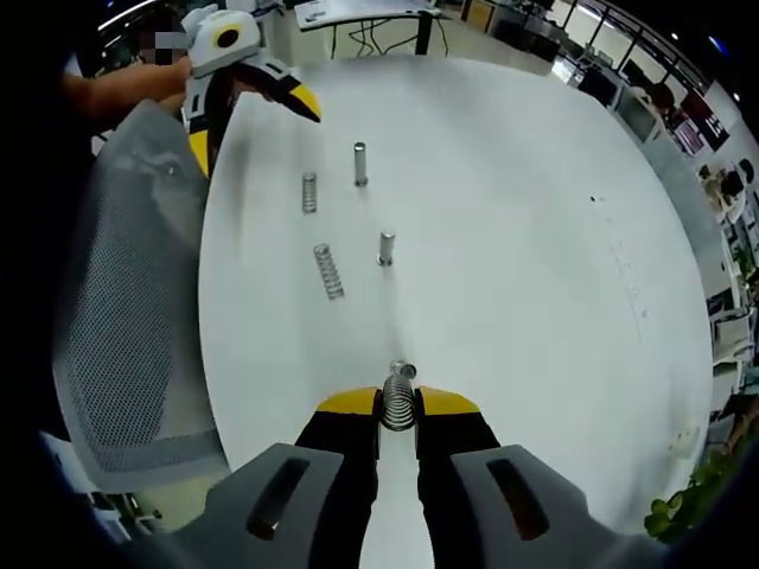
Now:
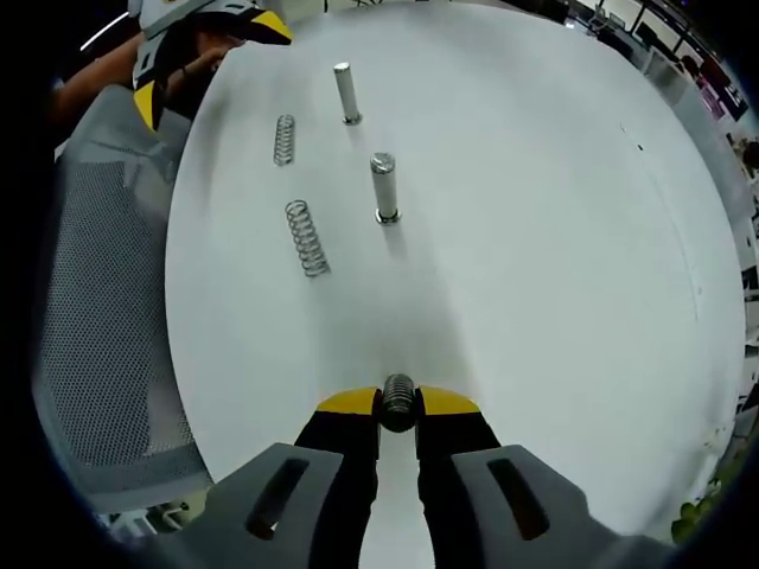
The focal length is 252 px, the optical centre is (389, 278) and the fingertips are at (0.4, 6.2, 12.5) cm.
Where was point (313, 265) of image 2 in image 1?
[333, 291]
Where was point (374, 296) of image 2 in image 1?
[374, 315]
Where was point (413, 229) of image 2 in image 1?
[402, 270]
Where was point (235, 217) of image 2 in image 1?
[268, 249]
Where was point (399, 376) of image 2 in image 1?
[398, 376]
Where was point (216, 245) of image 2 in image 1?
[251, 270]
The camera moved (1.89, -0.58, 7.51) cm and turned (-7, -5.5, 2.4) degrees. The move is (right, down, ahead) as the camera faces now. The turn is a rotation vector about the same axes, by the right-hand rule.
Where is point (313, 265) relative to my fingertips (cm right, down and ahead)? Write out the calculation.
Match in image 1: (333, 291)
Lens distortion: small
Without the rotation = (333, 291) rotated by (7, 5.5, -2.4) degrees = (358, 262)
Disparity in x = 358 - 313 = 45 px
Pixels from centre = 358 - 389 = -31 px
Depth = (focal length × move right - pixels from centre × move ahead) / disparity = (252 × 1.89 - (-31) × 7.51) / 45 = (476.28 - (-232.81)) / 45 = 709.09 / 45 = 15.8 cm
Right of the camera ≈ -4.9 cm
Down from the camera ≈ -0.9 cm
Offset = (right, down, depth) - fingertips = (-4.9, -0.9, 15.8) - (0.4, 6.2, 12.5) = (-5.3, -7.1, 3.3) cm
Between the fingers? no
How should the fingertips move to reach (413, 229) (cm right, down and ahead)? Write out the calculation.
Match in image 1: (402, 270)
Lens distortion: small
Without the rotation = (402, 270) rotated by (7, 5.5, -2.4) degrees = (426, 238)
Disparity in x = 426 - 413 = 13 px
Pixels from centre = 426 - 389 = 37 px
Depth = (focal length × move right - pixels from centre × move ahead) / disparity = (252 × 1.89 - 37 × 7.51) / 13 = (476.28 - 277.87) / 13 = 198.41 / 13 = 15.3 cm
Right of the camera = (x - centre x) × depth / focal length = (413 - 389) × 15.3 / 252 = 1.5 cm
Down from the camera = (y - centre y) × depth / focal length = (229 - 278) × 15.3 / 252 = -3.0 cm
Offset = (right, down, depth) - fingertips = (1.5, -3.0, 15.3) - (0.4, 6.2, 12.5) = (1.1, -9.2, 2.8) cm
Between the fingers? no
